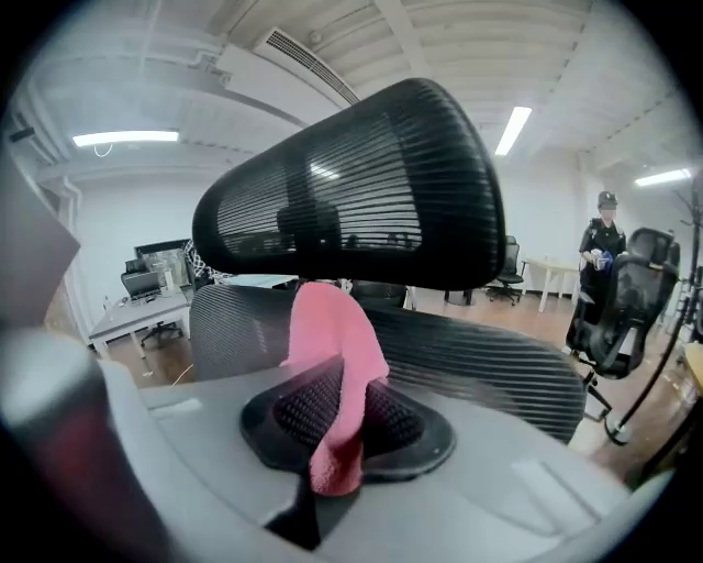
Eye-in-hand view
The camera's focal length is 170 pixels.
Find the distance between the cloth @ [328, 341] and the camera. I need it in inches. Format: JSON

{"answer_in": 4.3}

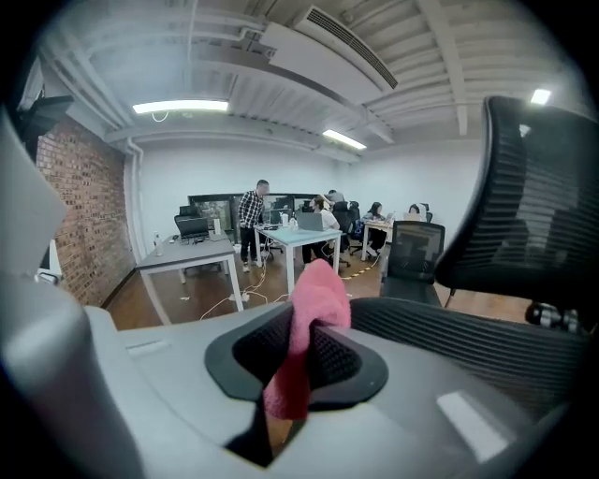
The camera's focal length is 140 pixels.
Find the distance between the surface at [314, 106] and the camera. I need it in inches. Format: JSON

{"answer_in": 83.3}

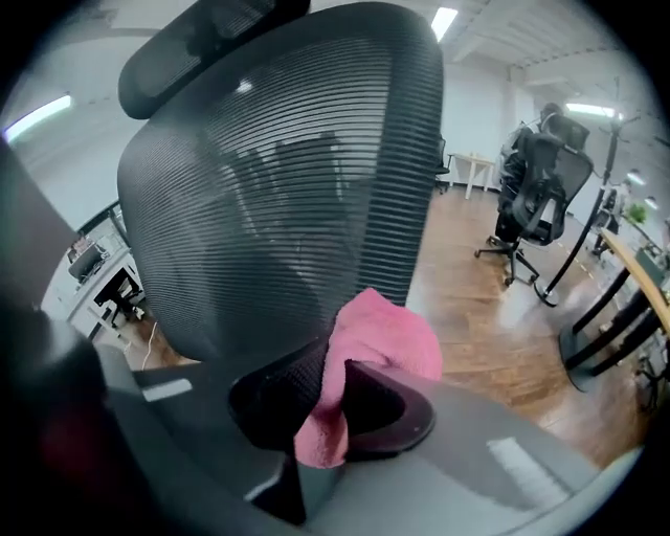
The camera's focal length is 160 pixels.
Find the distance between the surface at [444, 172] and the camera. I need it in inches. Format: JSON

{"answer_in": 91.1}

